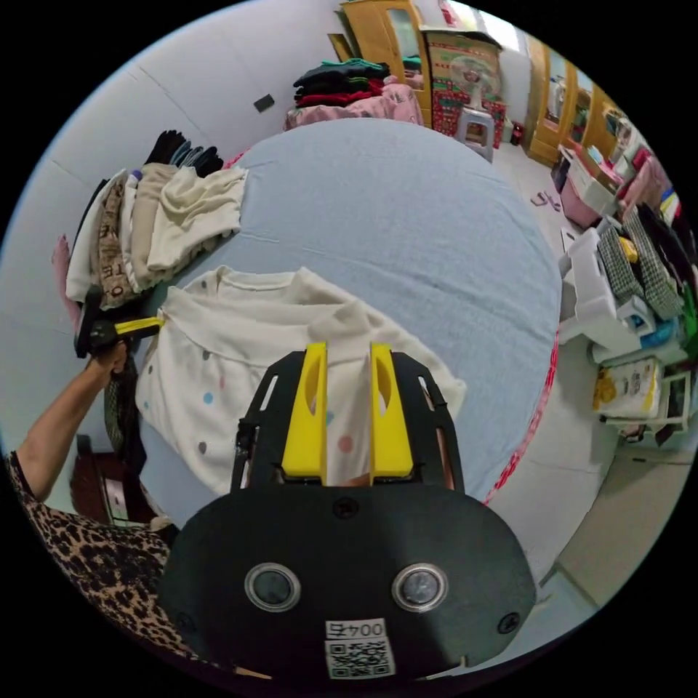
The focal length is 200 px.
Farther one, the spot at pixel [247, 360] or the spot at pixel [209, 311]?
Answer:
The spot at pixel [209, 311] lies farther out.
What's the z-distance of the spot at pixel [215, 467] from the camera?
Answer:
22.8 cm.
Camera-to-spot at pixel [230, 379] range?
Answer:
The depth is 26.1 cm.
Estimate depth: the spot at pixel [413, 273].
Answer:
Maybe 25.4 cm.
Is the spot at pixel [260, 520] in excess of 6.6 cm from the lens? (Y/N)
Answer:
N.
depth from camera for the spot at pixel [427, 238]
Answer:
Looks like 25.9 cm.
